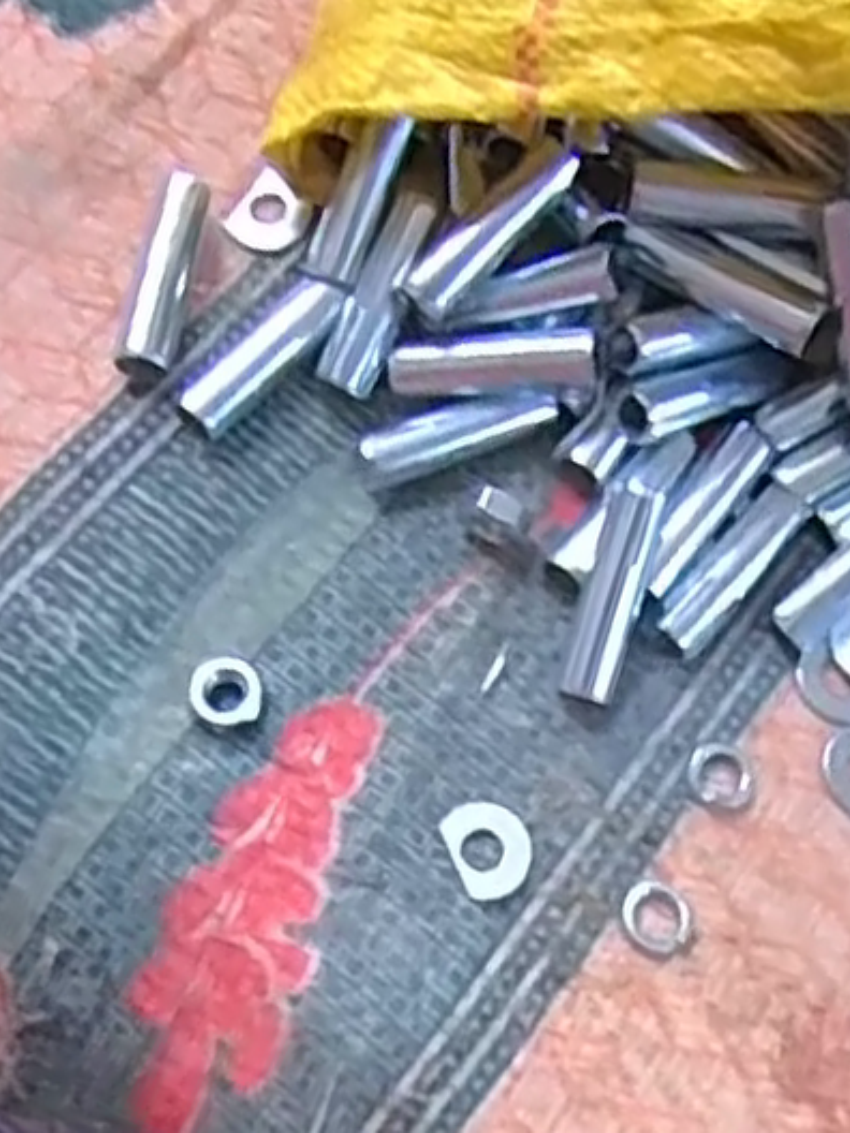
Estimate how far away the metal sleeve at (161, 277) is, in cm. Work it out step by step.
Edges: (195, 174), (136, 383)
True span ≈ 4.4 cm
Span in pixels = √((195 − 136)² + (383 − 174)²) = 217 px
Focal length ≈ 1410 px
Depth = focal length × true span ÷ span in pixels = 1410 × 4.4 ÷ 217 = 28.6 cm
